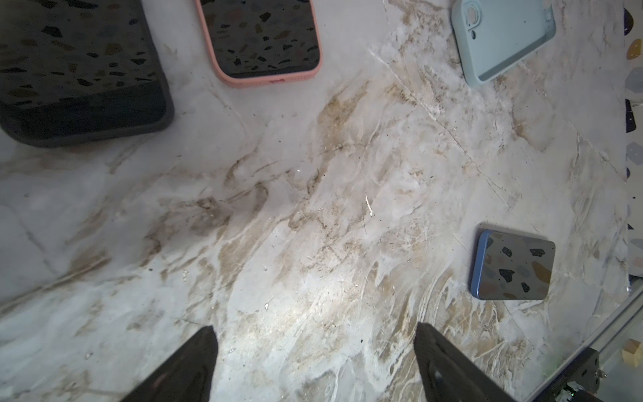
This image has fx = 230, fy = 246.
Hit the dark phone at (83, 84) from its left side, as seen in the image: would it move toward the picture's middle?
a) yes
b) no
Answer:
a)
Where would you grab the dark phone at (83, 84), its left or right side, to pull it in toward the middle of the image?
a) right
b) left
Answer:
a)
